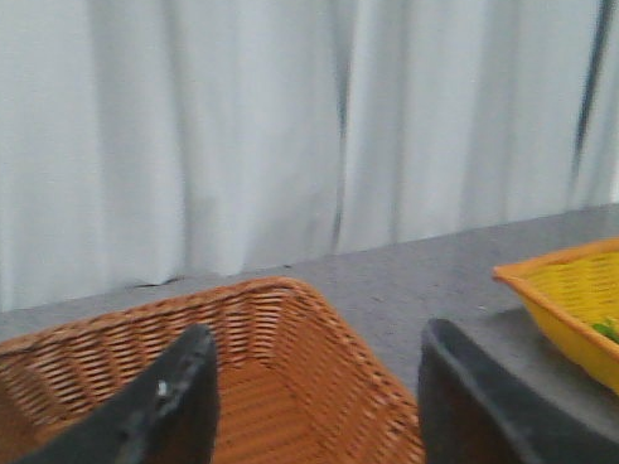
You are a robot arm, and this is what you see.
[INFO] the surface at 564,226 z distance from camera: 78.2 centimetres
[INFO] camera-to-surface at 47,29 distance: 50.4 centimetres
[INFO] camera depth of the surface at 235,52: 57.4 centimetres
